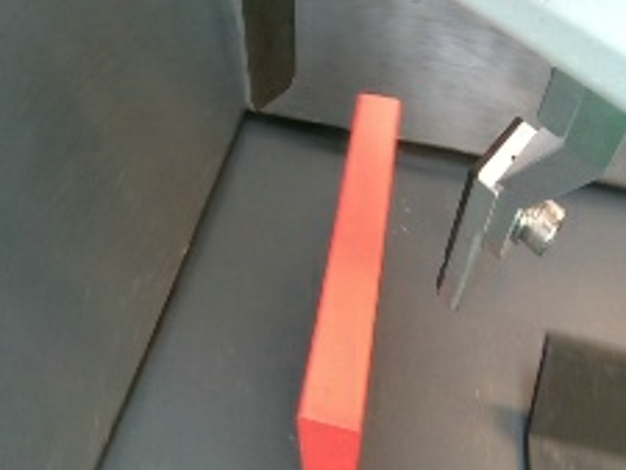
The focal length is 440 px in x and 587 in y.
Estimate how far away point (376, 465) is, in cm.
21.8
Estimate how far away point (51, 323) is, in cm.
20.5
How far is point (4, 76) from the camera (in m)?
0.209
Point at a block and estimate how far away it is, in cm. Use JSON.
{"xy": [332, 404], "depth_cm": 16.6}
